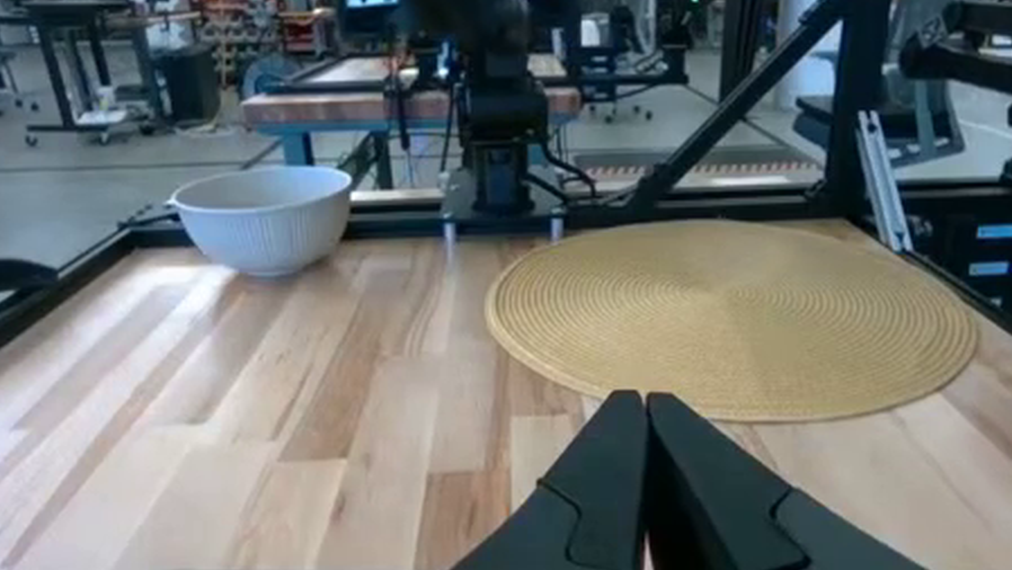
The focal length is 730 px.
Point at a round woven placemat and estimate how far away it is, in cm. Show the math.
Position in the image: (765, 321)
Edges: (493, 289), (971, 352)
Apparent size = √((971 − 493)² + (352 − 289)²) = 482 px
Physical size ≈ 36.7 cm
Depth = focal length × physical size / apparent size = 730 × 36.7 / 482 = 55.6 cm
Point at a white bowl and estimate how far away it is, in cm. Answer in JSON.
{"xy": [269, 212], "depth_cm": 60.9}
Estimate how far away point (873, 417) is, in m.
0.43
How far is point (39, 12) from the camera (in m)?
3.97
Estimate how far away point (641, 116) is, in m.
3.67
